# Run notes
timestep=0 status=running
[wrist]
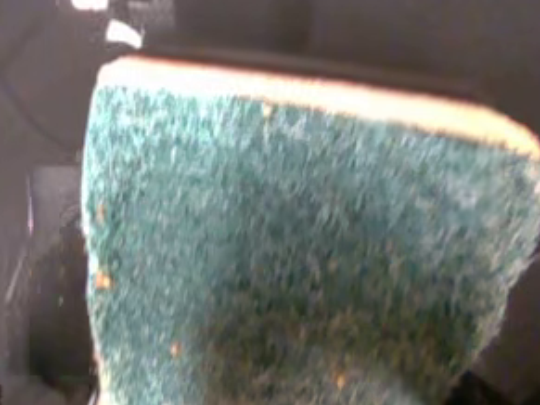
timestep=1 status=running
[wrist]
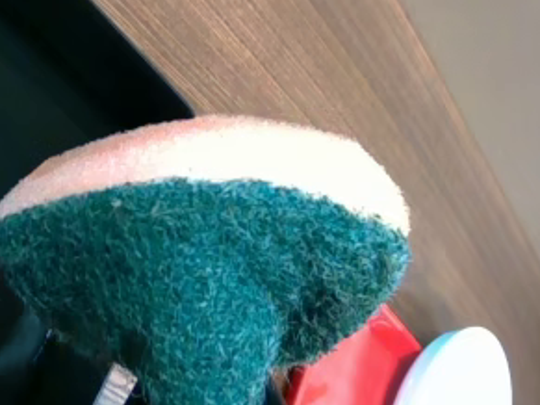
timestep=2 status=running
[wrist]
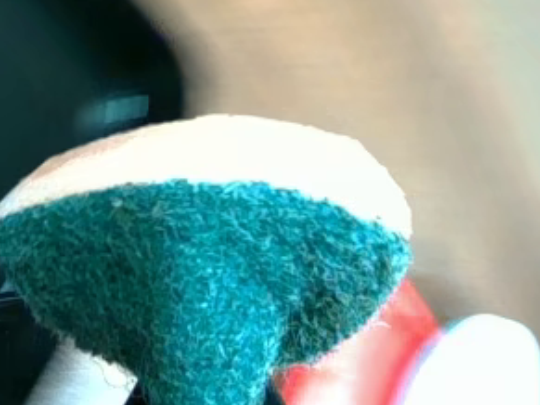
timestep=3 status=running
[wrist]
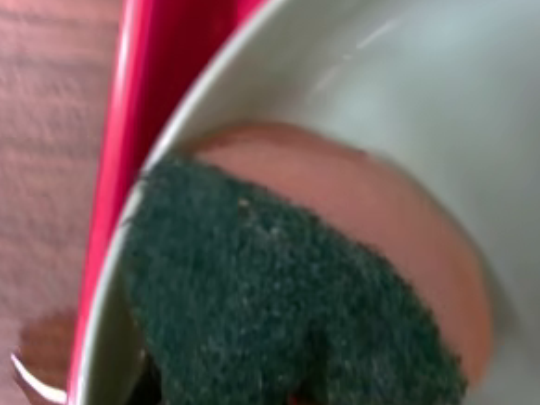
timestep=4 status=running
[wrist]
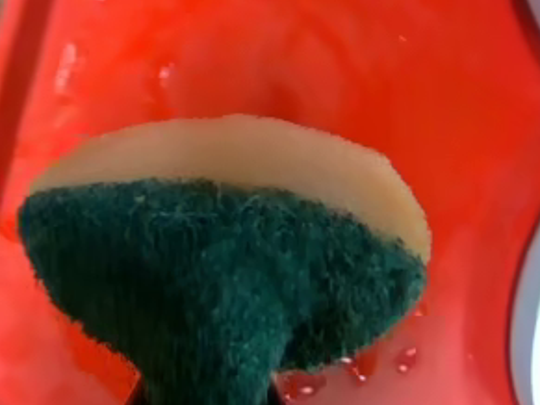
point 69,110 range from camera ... 170 millimeters
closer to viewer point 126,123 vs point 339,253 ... point 339,253
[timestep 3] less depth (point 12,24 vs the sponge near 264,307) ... the sponge near 264,307
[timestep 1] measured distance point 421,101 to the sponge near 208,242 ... 481 millimeters
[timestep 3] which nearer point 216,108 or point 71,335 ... point 216,108
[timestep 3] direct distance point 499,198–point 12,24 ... 84 millimeters
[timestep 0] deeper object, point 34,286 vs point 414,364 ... point 34,286
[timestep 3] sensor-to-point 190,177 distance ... 76 millimeters
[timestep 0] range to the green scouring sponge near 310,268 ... 70 millimeters
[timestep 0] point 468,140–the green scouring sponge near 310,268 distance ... 22 millimeters
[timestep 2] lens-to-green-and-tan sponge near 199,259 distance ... 74 millimeters
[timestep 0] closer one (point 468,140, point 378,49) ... point 468,140
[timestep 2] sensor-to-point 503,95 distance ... 536 millimeters
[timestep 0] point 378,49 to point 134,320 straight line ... 58 millimeters
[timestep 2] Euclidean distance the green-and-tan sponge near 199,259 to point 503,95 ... 517 millimeters
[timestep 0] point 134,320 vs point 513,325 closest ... point 134,320
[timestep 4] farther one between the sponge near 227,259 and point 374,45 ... point 374,45
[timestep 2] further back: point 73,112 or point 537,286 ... point 537,286
